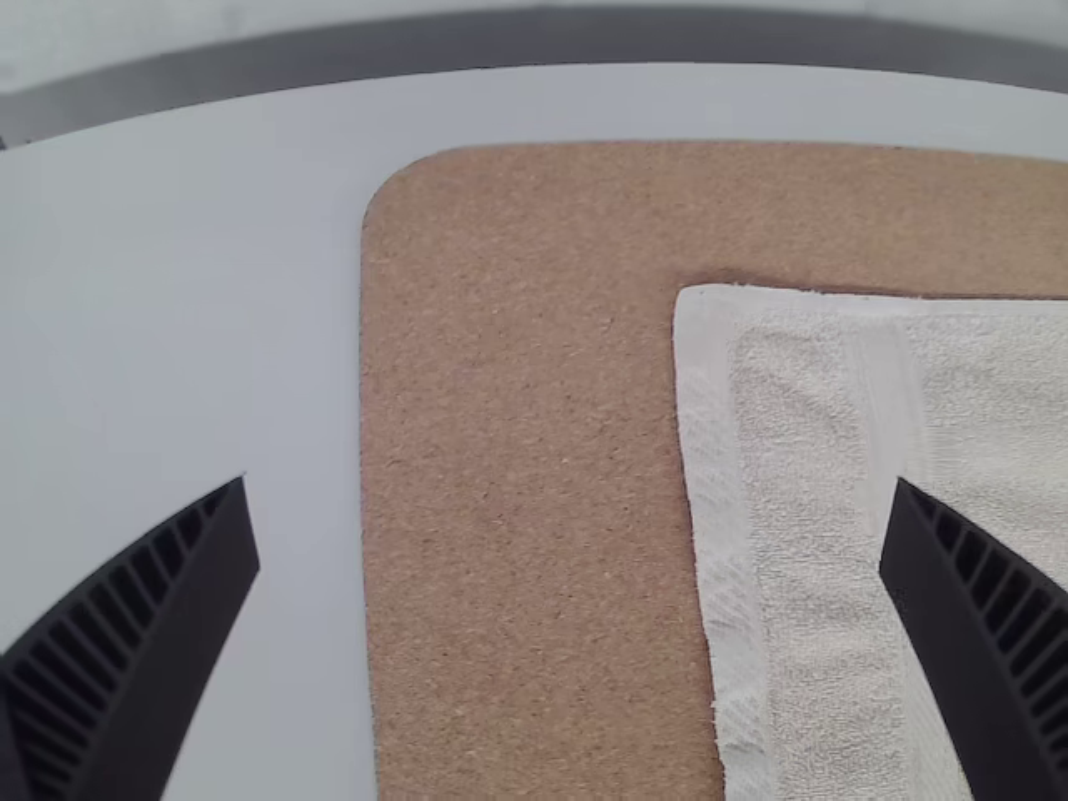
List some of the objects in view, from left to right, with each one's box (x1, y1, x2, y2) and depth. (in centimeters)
brown cork mat: [360, 144, 1068, 798]; 27.3 cm
white towel: [674, 285, 1068, 801]; 30.1 cm

